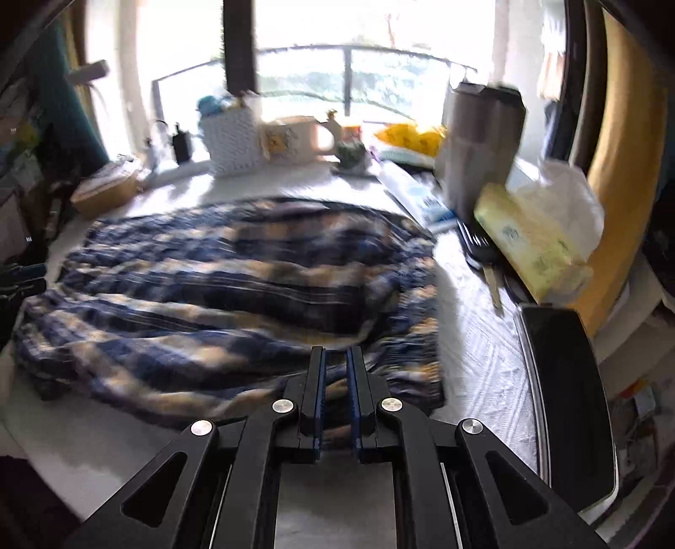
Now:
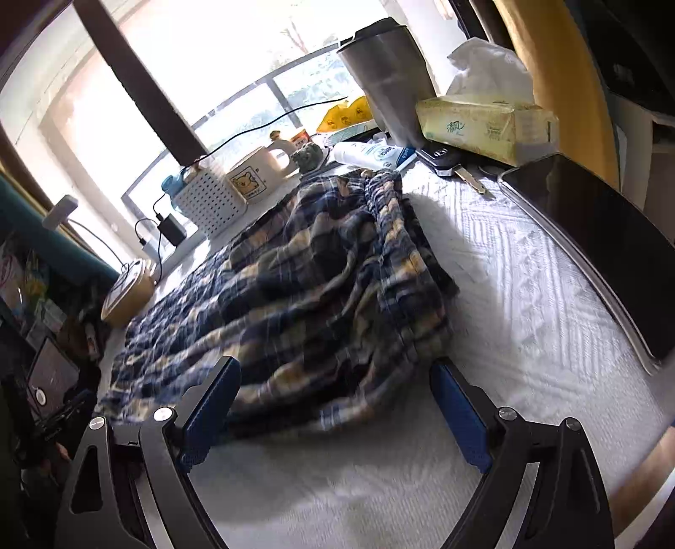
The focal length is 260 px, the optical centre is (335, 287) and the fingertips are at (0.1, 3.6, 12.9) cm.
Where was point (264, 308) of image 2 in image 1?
[256, 318]
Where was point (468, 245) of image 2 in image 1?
[463, 352]
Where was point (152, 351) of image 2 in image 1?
[109, 274]
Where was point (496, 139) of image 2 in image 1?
[537, 272]
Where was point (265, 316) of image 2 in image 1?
[255, 330]
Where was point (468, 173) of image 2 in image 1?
[493, 277]
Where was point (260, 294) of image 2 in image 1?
[258, 303]
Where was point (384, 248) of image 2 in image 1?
[407, 338]
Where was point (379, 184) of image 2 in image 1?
[421, 255]
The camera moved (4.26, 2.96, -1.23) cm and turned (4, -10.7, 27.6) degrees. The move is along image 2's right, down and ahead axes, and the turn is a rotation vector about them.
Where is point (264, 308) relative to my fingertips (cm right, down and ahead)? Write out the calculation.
Same point in image 1: (256, 318)
Lens distortion: small
Without the rotation = (256, 318) rotated by (-4, 10.7, -27.6) degrees = (331, 356)
Disparity in x = 331 - 264 = 67 px
Pixels from centre = 331 - 335 = -4 px
Depth = (focal length · move right - pixels from centre · move ahead) / disparity = (260 · 4.26 - (-4) · (-1.23)) / 67 = (1107.6 - 4.92) / 67 = 1102.68 / 67 = 16.5 cm
Right of the camera ≈ -4.7 cm
Down from the camera ≈ 1.3 cm
From the fingertips = (right, down, depth) - fingertips = (-4.7, 1.3, 16.5) - (0.1, 3.6, 12.9) = (-4.8, -2.3, 3.6) cm
Is that point where the fingertips would close? no
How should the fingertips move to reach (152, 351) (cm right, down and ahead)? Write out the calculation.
Same point in image 1: (109, 274)
Lens distortion: too large to triangulate
Estimated depth ≈ 24.5 cm
Right of the camera ≈ -21.8 cm
Down from the camera ≈ 7.6 cm
From the fingertips = (right, down, depth) - fingertips = (-21.8, 7.6, 24.5) - (0.1, 3.6, 12.9) = (-21.9, 4.0, 11.6) cm
Is that point where the fingertips would close? no
